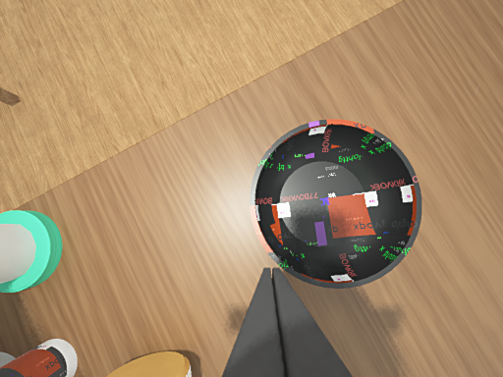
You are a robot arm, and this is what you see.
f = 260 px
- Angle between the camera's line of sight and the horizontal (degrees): 83
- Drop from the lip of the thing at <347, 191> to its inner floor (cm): 5
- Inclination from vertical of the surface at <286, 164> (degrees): 45
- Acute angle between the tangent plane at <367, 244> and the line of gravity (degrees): 42
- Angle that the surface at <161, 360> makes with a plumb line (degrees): 0
